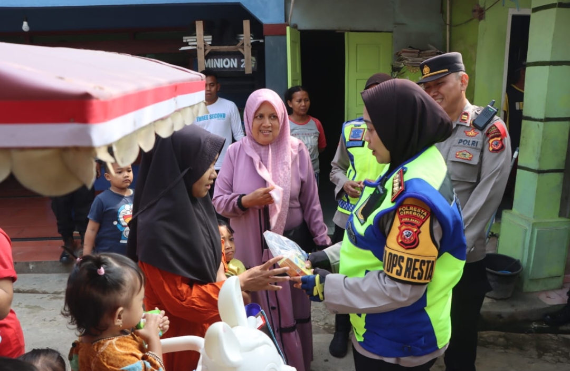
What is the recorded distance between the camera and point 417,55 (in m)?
5.87

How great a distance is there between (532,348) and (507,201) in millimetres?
3496

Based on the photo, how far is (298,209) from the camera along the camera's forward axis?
3064mm

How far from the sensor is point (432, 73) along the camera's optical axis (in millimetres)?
2781

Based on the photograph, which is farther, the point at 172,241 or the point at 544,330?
the point at 544,330

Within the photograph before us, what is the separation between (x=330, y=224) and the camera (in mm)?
6016

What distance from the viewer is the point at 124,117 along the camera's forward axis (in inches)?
34.4

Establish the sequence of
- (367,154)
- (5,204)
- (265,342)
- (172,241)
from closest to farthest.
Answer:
(265,342) < (172,241) < (367,154) < (5,204)

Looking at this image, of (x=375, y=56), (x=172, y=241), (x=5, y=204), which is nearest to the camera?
(x=172, y=241)

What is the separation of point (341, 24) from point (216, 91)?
1.85 m

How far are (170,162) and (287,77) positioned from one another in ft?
14.1

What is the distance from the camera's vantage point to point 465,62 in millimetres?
5824

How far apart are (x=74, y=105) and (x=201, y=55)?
5229mm

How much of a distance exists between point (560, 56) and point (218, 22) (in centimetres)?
423

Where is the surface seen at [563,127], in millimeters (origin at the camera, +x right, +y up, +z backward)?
(2245, 469, -3775)

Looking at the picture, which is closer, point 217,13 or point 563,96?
point 563,96

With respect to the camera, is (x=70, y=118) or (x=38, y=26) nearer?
(x=70, y=118)

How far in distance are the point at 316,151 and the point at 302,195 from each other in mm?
2518

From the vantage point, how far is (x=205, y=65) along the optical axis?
5.87 m

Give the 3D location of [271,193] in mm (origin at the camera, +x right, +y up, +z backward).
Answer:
(-83, -45, -2777)

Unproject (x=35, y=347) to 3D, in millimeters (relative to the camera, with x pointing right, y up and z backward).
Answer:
(-2028, -1317, -3807)

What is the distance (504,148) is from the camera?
267cm

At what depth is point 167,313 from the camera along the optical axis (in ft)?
6.56
